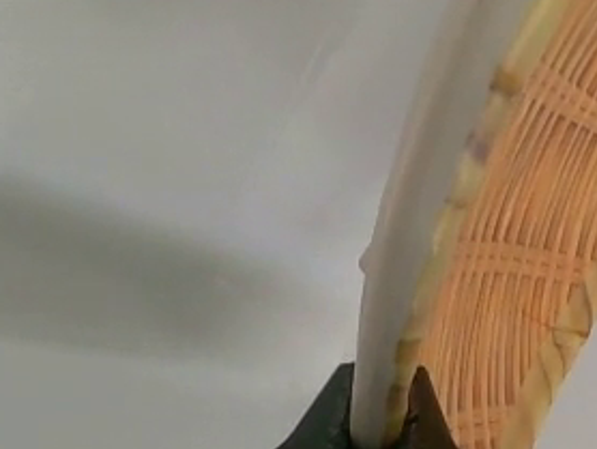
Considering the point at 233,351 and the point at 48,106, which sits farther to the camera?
the point at 233,351

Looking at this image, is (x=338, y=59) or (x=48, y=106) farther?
(x=338, y=59)

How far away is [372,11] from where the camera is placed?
28.4 centimetres

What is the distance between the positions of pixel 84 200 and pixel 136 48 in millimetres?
46

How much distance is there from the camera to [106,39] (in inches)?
9.35

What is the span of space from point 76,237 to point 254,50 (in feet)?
0.252

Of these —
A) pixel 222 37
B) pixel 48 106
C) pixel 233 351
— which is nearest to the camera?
pixel 48 106

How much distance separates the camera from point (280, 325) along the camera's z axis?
323 millimetres

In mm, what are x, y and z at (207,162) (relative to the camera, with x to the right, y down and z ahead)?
(-28, -19, 272)

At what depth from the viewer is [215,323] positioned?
30.3 cm

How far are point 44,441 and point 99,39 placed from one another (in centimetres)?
13.0

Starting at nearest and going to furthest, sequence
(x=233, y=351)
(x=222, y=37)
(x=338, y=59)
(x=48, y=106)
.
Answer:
1. (x=48, y=106)
2. (x=222, y=37)
3. (x=338, y=59)
4. (x=233, y=351)

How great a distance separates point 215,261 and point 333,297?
0.060 m

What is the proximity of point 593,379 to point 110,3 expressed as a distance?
15.11 inches

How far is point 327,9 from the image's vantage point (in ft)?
0.896

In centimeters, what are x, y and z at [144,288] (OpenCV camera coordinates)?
(-4.8, 2.1, 27.9)

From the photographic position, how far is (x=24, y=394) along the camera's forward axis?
0.270 m

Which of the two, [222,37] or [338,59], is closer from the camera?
[222,37]

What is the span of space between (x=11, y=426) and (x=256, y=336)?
0.292 feet

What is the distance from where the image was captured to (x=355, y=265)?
33.1 centimetres

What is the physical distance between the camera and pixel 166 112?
25.7 centimetres

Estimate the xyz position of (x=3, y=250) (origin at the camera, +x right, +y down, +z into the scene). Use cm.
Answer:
(-8.1, 0.8, 24.6)

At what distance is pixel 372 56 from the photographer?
293mm
